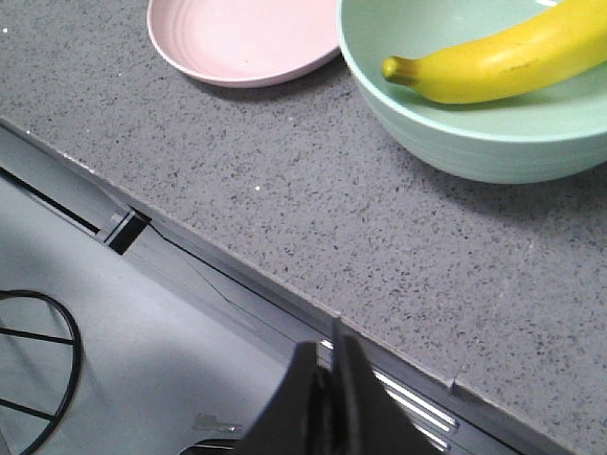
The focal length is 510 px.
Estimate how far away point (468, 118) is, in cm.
33.7
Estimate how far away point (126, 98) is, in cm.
42.4
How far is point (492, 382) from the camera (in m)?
0.273
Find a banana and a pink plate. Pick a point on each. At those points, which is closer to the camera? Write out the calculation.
Banana: pixel (575, 36), depth ≈ 28.3 cm
Pink plate: pixel (225, 42), depth ≈ 42.6 cm
Depths: 28.3 < 42.6
Closer to the camera: banana
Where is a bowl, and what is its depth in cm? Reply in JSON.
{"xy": [602, 96], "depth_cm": 31.7}
